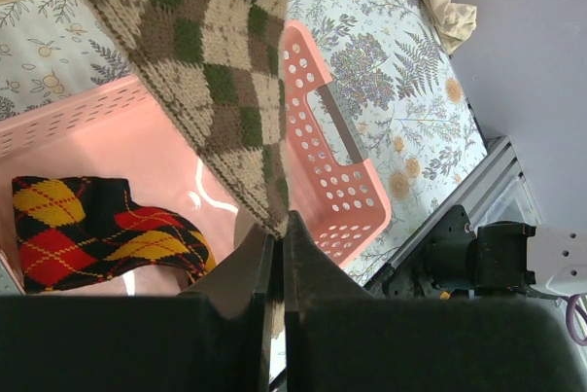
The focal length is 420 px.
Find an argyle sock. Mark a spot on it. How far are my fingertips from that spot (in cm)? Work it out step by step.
Where the fingertips would meet: at (281, 216), depth ~ 14.9 cm
Argyle sock: at (88, 235), depth ~ 28.8 cm
Ahead = object depth - fingertip depth = 28.8 - 14.9 = 13.9 cm
Right of the fingertips ~ -13.5 cm
Down from the fingertips ~ 3.2 cm
Total distance = sqrt(ahead**2 + right**2 + down**2) = sqrt(13.9**2 + (-13.5)**2 + 3.2**2) = 19.6 cm
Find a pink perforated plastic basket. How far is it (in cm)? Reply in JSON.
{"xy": [103, 133], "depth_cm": 33.6}
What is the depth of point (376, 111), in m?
0.54
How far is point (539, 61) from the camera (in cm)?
65.1
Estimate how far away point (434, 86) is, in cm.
63.2
